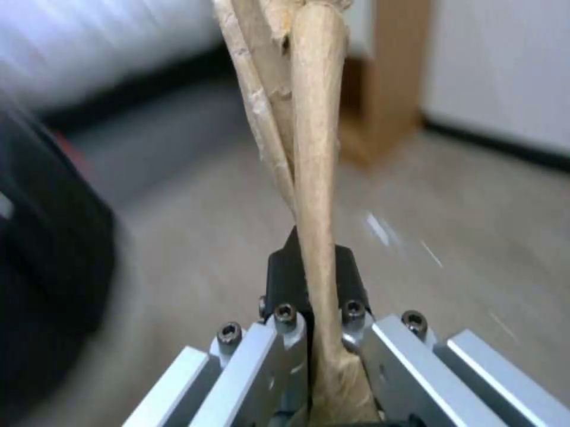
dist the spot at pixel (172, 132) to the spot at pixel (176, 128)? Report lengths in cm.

Approx. 1.5 cm

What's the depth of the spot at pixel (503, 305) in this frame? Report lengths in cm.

Approx. 54.5 cm

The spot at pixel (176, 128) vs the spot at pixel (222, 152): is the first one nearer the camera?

Yep

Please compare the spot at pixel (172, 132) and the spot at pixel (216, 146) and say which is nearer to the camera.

The spot at pixel (172, 132)

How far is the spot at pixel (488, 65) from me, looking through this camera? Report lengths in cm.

Approx. 83.3 cm

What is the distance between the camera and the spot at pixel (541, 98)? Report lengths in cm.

Approx. 77.0 cm

